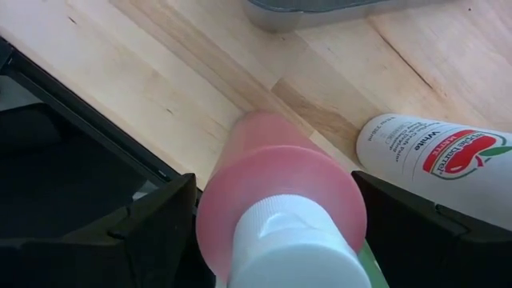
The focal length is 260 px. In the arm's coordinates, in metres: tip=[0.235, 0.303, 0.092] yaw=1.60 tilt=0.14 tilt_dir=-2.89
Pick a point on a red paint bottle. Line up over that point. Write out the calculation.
Red paint bottle: pixel (276, 216)
Where the gripper would land: (272, 139)
Gap right in the image ≈ -0.005 m
Gap up in the image ≈ 0.014 m, ignoring height (the point only appears below the landing spot because of the viewpoint)
Image right, in the arm's axes = (cos(yaw), sin(yaw)) = (cos(1.60), sin(1.60)) = (-0.029, 1.000)
Image up, in the arm's axes = (-sin(yaw), cos(yaw)) = (-1.000, -0.029)
Move = gap right * image right + gap up * image up = -0.005 * (-0.029, 1.000) + 0.014 * (-1.000, -0.029) = (-0.014, -0.005) m
Target = tip + move = (0.235, 0.303) + (-0.014, -0.005) = (0.221, 0.298) m
Distance to move = sqrt((-0.014)^2 + (-0.005)^2) = 0.015 m
Already lined up (within 0.02 m)? 0.015 < 0.02, so yes
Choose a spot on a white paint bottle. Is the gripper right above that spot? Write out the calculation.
White paint bottle: pixel (436, 164)
Where the gripper would land: (272, 139)
Gap right in the image ≈ 0.072 m
Gap up in the image ≈ 0.008 m, ignoring height (the point only appears below the landing spot because of the viewpoint)
Image right, in the arm's axes = (cos(yaw), sin(yaw)) = (cos(1.60), sin(1.60)) = (-0.029, 1.000)
Image up, in the arm's axes = (-sin(yaw), cos(yaw)) = (-1.000, -0.029)
Move = gap right * image right + gap up * image up = 0.072 * (-0.029, 1.000) + 0.008 * (-1.000, -0.029) = (-0.010, 0.072) m
Target = tip + move = (0.235, 0.303) + (-0.010, 0.072) = (0.225, 0.375) m
Distance to move = sqrt((-0.010)^2 + 0.072^2) = 0.073 m
Lined up (within 0.02 m)? 0.073 >= 0.02, so no
